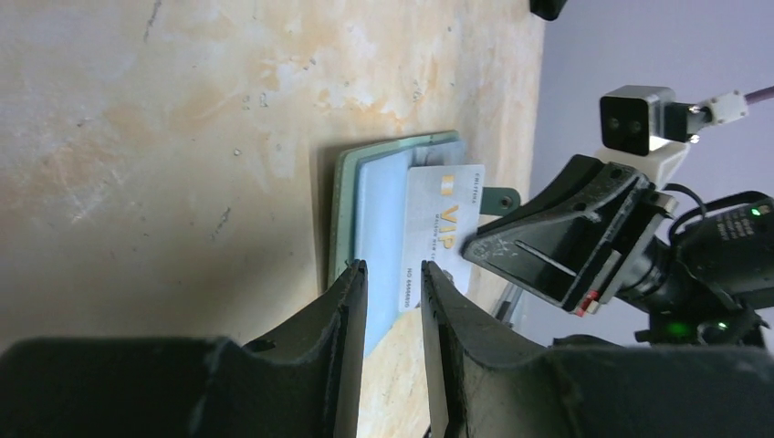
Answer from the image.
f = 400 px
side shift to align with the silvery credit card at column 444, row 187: 3 cm to the right
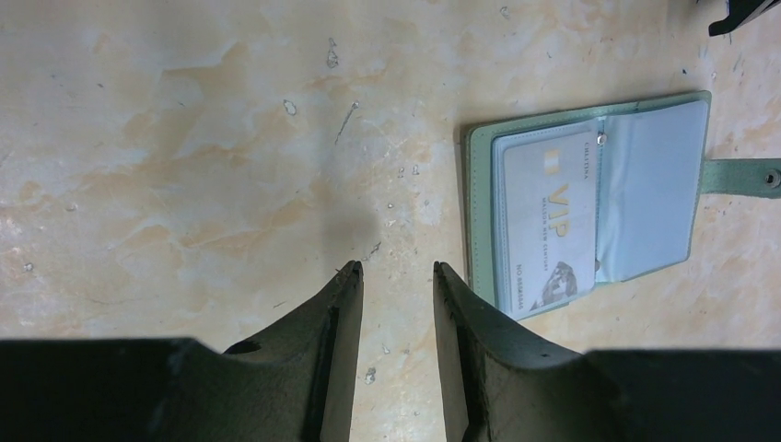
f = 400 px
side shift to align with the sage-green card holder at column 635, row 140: 12 cm to the right
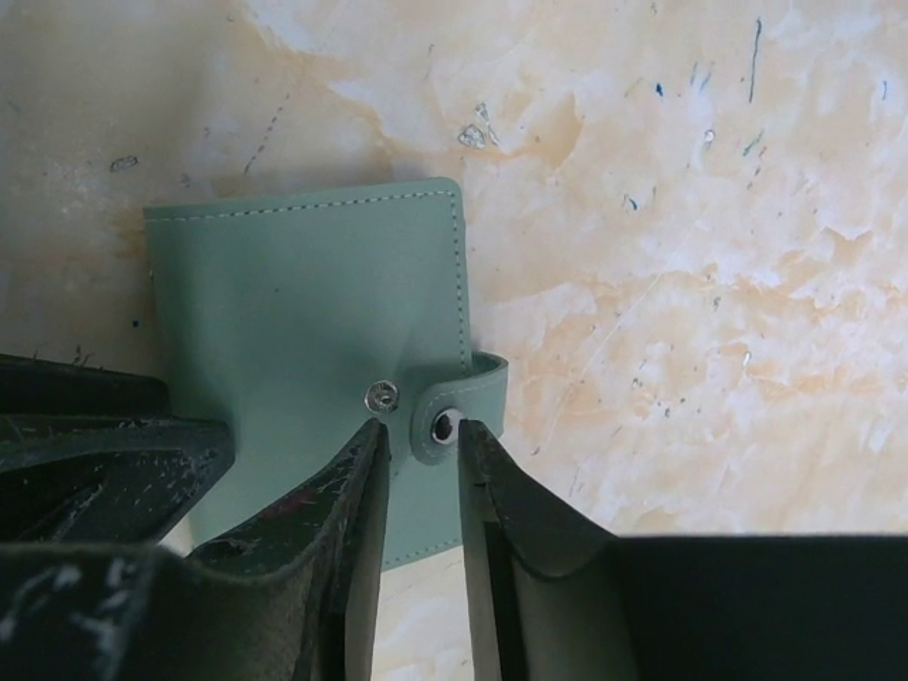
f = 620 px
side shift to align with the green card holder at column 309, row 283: 3 cm to the left
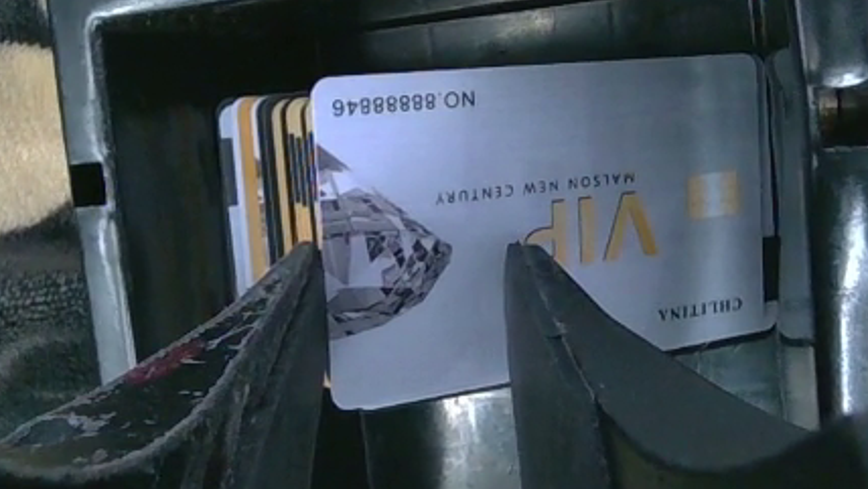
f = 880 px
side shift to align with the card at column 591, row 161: 3 cm to the right
